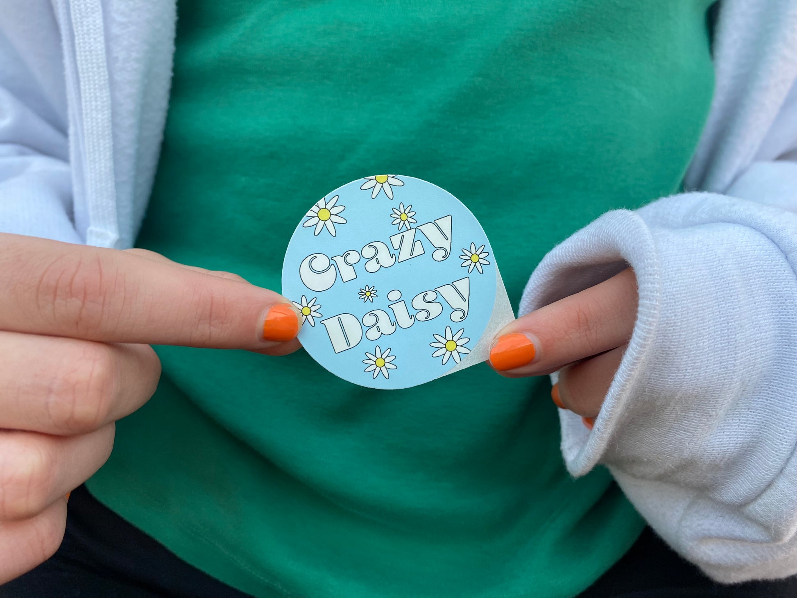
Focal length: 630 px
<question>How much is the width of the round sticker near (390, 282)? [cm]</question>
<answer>5.1 cm</answer>
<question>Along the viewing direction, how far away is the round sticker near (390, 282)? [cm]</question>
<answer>15.1 cm</answer>
